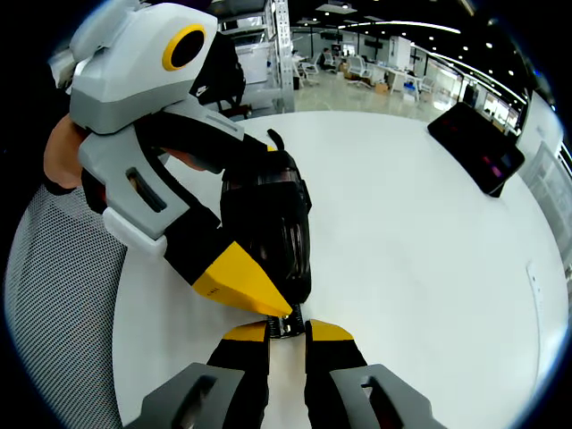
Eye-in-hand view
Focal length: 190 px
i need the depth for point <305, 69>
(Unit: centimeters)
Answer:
Point <305, 69> lies at roughly 339.5 cm from the camera.
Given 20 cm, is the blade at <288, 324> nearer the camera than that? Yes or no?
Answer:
Yes
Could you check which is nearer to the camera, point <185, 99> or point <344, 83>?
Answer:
Measured from the camera, the closer of point <185, 99> and point <344, 83> is point <185, 99>.
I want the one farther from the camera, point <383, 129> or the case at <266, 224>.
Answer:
Ranking point <383, 129> and the case at <266, 224> by depth, the farther comes out as point <383, 129>.
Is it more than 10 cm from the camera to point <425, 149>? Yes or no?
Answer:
Yes
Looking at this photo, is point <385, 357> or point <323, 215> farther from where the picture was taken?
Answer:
Looking at point <385, 357> and point <323, 215>, the one further back is point <323, 215>.
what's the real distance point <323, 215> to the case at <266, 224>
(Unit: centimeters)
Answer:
The distance of point <323, 215> from the case at <266, 224> is about 10.6 cm.
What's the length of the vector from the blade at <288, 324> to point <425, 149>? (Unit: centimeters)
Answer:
Between the blade at <288, 324> and point <425, 149>, the distance is 37.9 cm.
